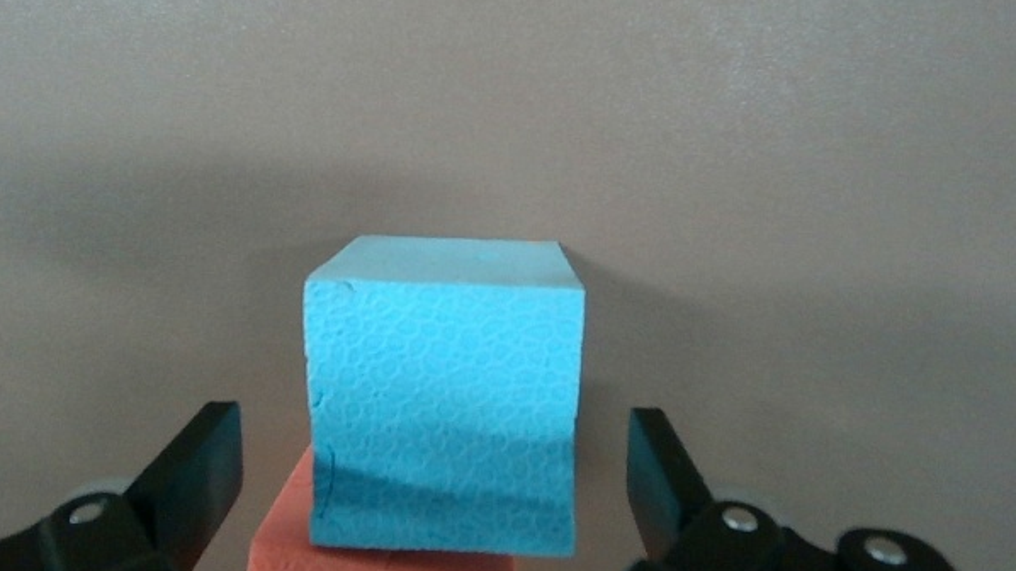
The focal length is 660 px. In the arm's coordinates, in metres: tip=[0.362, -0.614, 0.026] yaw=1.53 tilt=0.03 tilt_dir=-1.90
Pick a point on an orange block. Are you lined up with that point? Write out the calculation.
Orange block: at (374, 561)
Spot straight below the gripper: (436, 439)
Error right in the picture ≈ -0.010 m
Error up in the picture ≈ -0.009 m
Picture right, in the arm's axes = (cos(yaw), sin(yaw)) = (cos(1.53), sin(1.53)) = (0.041, 0.999)
Picture up, in the arm's axes = (-sin(yaw), cos(yaw)) = (-0.999, 0.041)
Move = error right × picture right + error up × picture up = -0.010 × (0.041, 0.999) + (-0.009) × (-0.999, 0.041) = (0.009, -0.010) m
New position = tip + move = (0.362, -0.614) + (0.009, -0.010) = (0.371, -0.624) m
Distance to move = √(0.009² + (-0.010)²) = 0.013 m
Lined up (within 0.02 m)? 0.013 < 0.02, so yes
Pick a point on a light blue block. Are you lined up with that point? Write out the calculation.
Light blue block: at (442, 393)
Spot straight below the gripper: (436, 439)
Error right in the picture ≈ 0.005 m
Error up in the picture ≈ 0.026 m
Picture right, in the arm's axes = (cos(yaw), sin(yaw)) = (cos(1.53), sin(1.53)) = (0.041, 0.999)
Picture up, in the arm's axes = (-sin(yaw), cos(yaw)) = (-0.999, 0.041)
Move = error right × picture right + error up × picture up = 0.005 × (0.041, 0.999) + 0.026 × (-0.999, 0.041) = (-0.026, 0.006) m
New position = tip + move = (0.362, -0.614) + (-0.026, 0.006) = (0.336, -0.608) m
Distance to move = √((-0.026)² + 0.006²) = 0.027 m
Lined up (within 0.02 m)? 0.027 ≥ 0.02, so no
